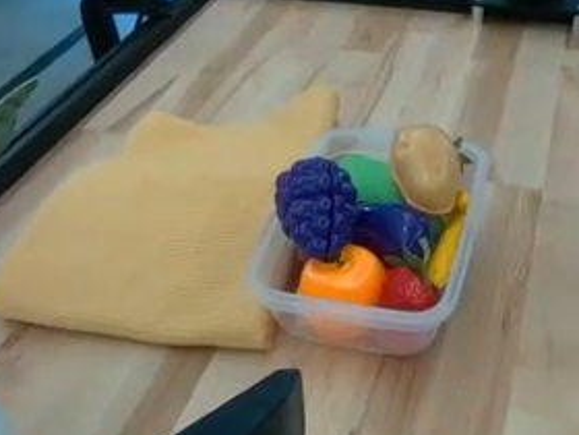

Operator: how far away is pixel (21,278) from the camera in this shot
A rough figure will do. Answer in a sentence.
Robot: It's roughly 44 centimetres from the lens.
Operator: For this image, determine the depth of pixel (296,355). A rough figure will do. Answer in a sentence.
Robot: That's 40 centimetres.
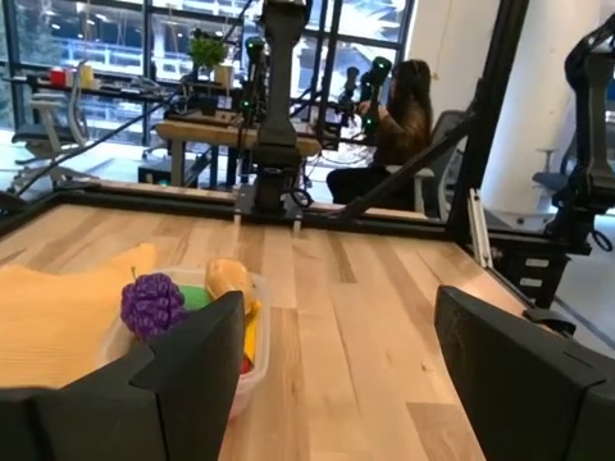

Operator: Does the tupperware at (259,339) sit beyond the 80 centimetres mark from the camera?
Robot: No.
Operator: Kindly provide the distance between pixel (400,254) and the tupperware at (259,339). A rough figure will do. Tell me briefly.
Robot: Around 42 centimetres.
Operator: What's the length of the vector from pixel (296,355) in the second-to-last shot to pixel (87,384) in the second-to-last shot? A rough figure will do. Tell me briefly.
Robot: Roughly 12 centimetres in a straight line.
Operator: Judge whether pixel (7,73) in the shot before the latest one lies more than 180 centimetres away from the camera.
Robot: Yes.
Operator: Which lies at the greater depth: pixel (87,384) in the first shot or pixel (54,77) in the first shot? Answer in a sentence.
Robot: I'd go with pixel (54,77) in the first shot.
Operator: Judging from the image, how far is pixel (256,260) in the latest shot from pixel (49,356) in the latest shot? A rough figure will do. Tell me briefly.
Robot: About 32 centimetres.
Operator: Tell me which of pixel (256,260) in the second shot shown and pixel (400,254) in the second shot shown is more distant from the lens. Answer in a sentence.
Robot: That would be pixel (400,254) in the second shot shown.
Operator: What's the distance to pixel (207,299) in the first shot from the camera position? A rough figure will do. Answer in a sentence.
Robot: The depth is 42 centimetres.
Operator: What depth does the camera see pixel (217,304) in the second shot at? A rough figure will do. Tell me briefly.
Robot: Roughly 10 centimetres.
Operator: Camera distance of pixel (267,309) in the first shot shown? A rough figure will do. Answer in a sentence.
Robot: I'd say 41 centimetres.
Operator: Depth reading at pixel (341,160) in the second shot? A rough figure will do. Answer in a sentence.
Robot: The depth is 291 centimetres.
